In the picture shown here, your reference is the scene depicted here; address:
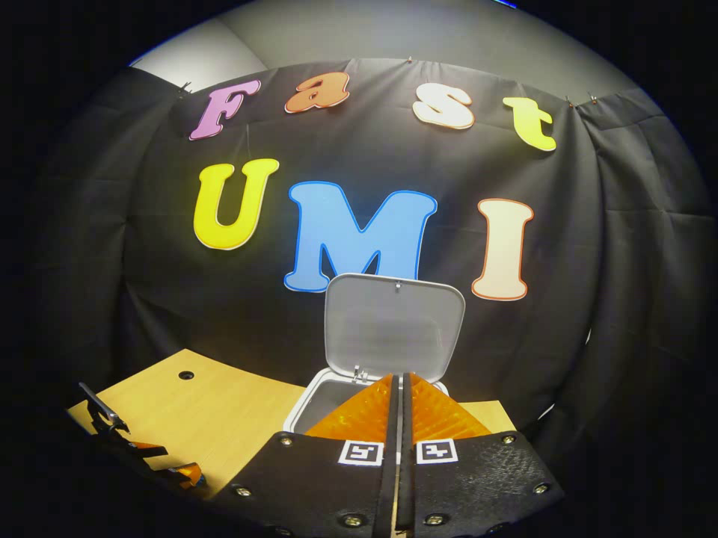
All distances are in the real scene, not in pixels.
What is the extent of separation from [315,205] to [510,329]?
62.8 centimetres

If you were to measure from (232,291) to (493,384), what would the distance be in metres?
0.836

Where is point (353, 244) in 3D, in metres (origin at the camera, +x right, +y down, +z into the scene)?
(-0.013, -0.062, 0.542)

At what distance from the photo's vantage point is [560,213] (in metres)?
0.490

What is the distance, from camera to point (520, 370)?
0.551 meters

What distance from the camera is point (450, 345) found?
303 millimetres

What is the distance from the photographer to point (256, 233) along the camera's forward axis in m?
0.567

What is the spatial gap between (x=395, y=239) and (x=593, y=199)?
0.676 metres

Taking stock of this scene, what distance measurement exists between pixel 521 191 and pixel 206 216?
0.885 m

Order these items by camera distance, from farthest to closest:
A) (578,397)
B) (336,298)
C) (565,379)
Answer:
1. (565,379)
2. (578,397)
3. (336,298)

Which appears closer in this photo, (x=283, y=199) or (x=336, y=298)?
(x=336, y=298)

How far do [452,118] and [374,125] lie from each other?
0.216 metres

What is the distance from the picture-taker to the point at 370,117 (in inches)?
19.96

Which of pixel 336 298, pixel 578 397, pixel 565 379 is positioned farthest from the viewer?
pixel 565 379

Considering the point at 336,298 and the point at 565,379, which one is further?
the point at 565,379

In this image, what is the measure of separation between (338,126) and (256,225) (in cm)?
35.1

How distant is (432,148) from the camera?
0.503m

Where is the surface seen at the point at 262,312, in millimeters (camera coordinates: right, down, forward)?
(-264, 128, 599)

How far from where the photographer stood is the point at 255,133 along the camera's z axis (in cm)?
54.3

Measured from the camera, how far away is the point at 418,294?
29.1cm

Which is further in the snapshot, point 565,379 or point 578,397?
point 565,379

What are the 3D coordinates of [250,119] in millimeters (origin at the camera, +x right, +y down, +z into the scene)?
(-362, -511, 542)

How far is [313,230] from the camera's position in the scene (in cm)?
54.6
